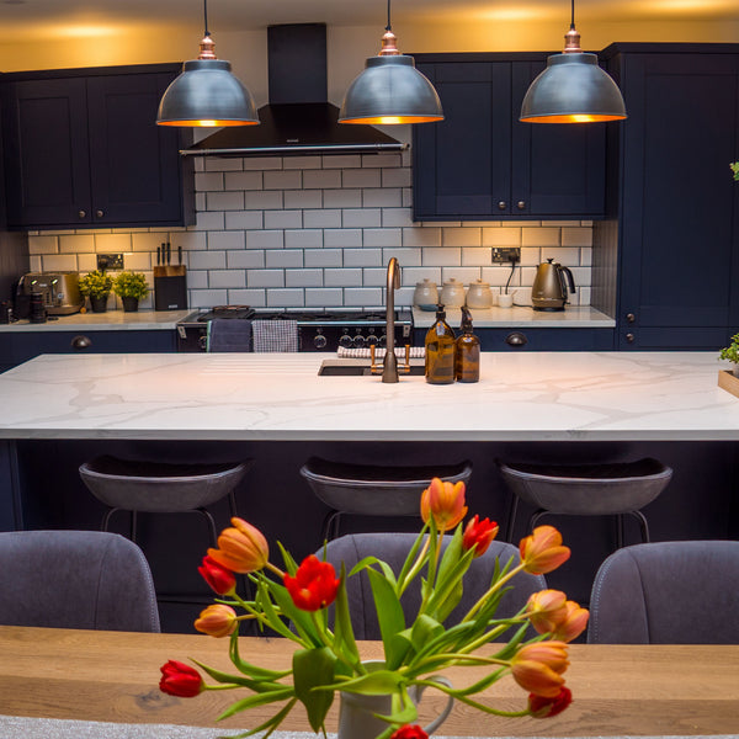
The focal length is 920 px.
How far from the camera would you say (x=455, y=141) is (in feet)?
16.8

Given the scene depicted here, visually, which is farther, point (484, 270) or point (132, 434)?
point (484, 270)

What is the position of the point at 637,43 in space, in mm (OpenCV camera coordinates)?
(1386, -1685, 4773)

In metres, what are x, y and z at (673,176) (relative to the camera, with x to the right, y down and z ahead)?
(1.61, -1.02, 4.89)

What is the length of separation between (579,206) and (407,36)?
1400 mm

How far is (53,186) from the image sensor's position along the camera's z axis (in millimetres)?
5316

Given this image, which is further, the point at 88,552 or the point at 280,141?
the point at 280,141

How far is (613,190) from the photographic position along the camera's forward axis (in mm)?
4977

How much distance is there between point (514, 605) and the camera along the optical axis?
5.43 feet

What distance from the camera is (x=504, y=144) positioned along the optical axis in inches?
201

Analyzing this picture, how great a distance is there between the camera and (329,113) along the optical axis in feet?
16.9

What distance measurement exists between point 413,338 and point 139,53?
2.39 meters

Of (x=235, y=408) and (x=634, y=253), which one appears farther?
(x=634, y=253)

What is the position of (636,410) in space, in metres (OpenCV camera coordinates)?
(0.76, 0.12, 2.62)

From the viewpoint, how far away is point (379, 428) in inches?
96.0

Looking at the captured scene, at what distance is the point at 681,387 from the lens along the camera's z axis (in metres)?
2.98

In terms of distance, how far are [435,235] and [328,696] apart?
481 centimetres

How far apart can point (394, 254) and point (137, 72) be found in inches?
70.4

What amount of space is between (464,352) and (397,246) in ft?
8.51

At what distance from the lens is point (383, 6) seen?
15.9 ft

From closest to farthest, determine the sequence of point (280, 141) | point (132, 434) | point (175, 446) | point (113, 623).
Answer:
point (113, 623)
point (132, 434)
point (175, 446)
point (280, 141)

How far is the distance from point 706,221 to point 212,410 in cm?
329

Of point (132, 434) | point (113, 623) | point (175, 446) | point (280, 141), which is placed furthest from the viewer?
point (280, 141)
